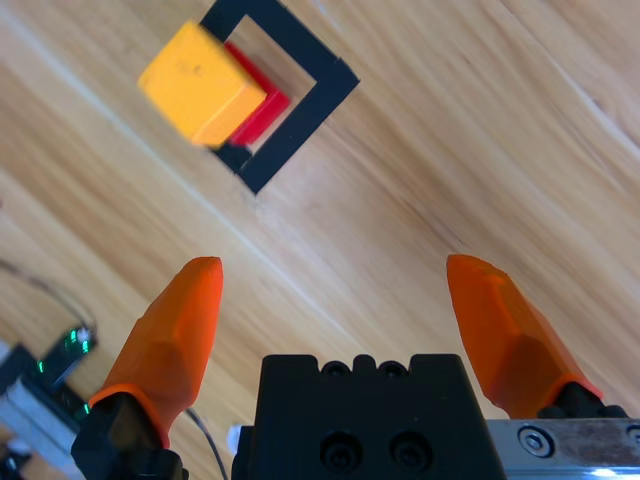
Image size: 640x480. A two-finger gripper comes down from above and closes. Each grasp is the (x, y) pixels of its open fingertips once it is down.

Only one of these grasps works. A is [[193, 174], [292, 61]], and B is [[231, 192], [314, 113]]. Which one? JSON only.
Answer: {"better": "A", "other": "misses"}

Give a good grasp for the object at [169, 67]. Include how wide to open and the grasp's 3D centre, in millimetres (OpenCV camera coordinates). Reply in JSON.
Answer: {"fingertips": [[178, 135], [256, 49]], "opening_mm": 64, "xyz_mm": [-57, -85, 214]}

